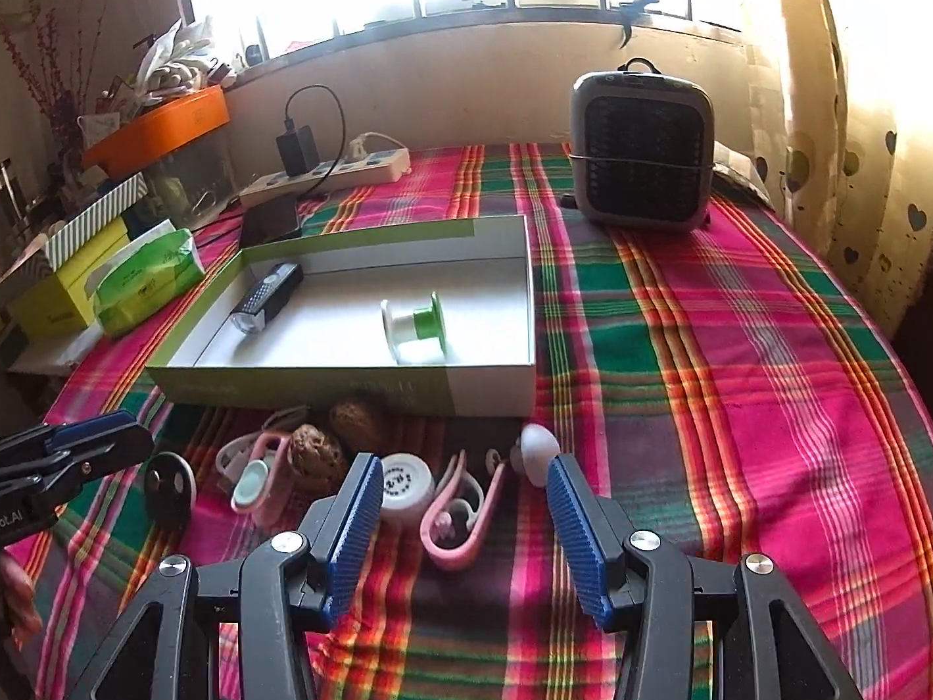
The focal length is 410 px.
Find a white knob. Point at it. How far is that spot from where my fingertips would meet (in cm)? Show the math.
Where the fingertips would meet: pixel (464, 473), depth ≈ 12.9 cm
White knob: pixel (537, 443), depth ≈ 15.4 cm
Ahead = object depth − fingertip depth = 15.4 − 12.9 = 2.5 cm
Right of the fingertips ≈ 2.9 cm
Down from the fingertips ≈ -0.5 cm
Straight-line distance = √(ahead² + right² + down²) = √(2.5² + 2.9² + (-0.5)²) = 3.9 cm
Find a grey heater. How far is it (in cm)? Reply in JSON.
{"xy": [642, 150], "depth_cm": 25.5}
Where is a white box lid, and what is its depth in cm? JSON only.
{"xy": [333, 381], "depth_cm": 18.5}
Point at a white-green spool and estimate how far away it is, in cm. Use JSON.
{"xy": [415, 331], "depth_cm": 22.7}
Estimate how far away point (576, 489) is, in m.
0.096
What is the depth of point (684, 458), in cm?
16.0
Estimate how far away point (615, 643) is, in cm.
11.1
